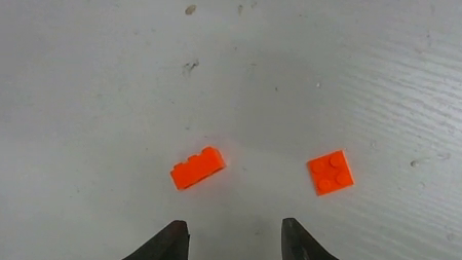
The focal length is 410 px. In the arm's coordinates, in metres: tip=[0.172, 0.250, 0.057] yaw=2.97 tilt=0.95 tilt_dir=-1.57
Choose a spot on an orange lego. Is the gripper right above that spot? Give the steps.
Orange lego: at (330, 170)
Spot straight below the gripper: (256, 222)
Gap right in the image ~ 0.034 m
Gap up in the image ~ 0.023 m
Image right, in the arm's axes = (cos(yaw), sin(yaw)) = (cos(2.97), sin(2.97)) = (-0.985, 0.171)
Image up, in the arm's axes = (-sin(yaw), cos(yaw)) = (-0.171, -0.985)
Move = gap right * image right + gap up * image up = 0.034 * (-0.985, 0.171) + 0.023 * (-0.171, -0.985) = (-0.037, -0.017) m
Goal = tip + move = (0.172, 0.250) + (-0.037, -0.017) = (0.135, 0.233) m
Length of the move = sqrt((-0.037)**2 + (-0.017)**2) = 0.041 m
Lined up (within 0.02 m)? 0.041 >= 0.02, so no
